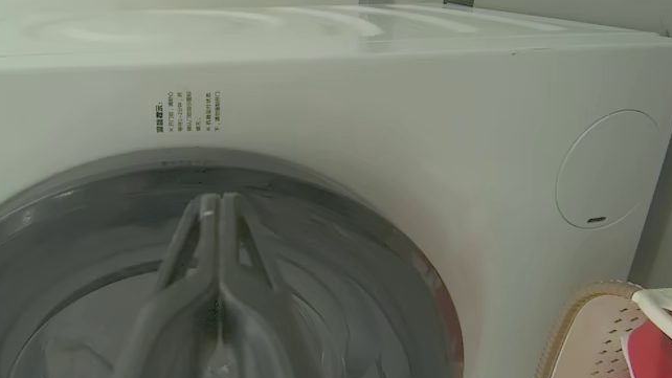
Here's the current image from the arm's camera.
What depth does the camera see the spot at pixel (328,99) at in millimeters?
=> 400 millimetres
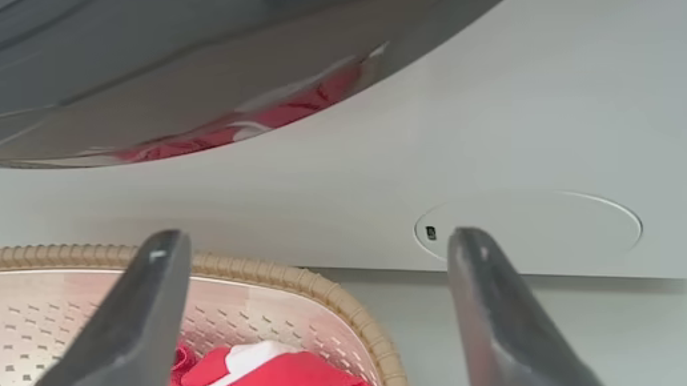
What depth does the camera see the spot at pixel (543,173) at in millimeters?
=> 300 millimetres
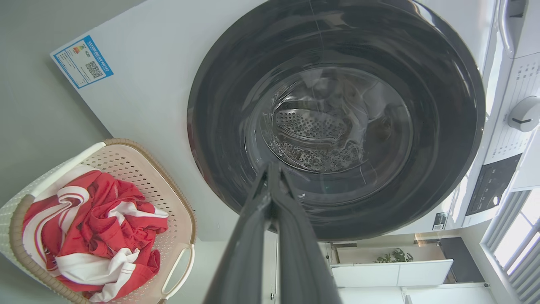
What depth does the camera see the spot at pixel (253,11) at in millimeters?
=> 283 millimetres
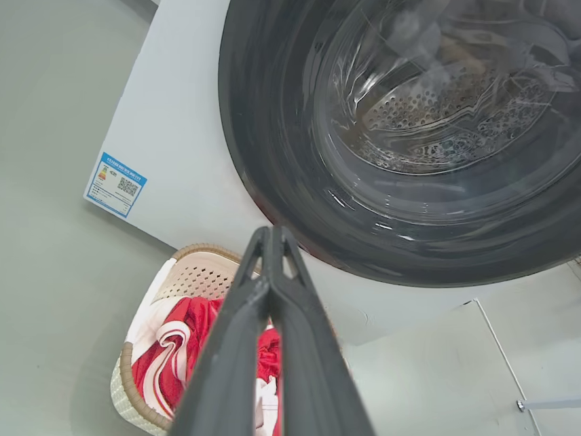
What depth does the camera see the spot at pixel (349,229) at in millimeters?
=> 455 millimetres
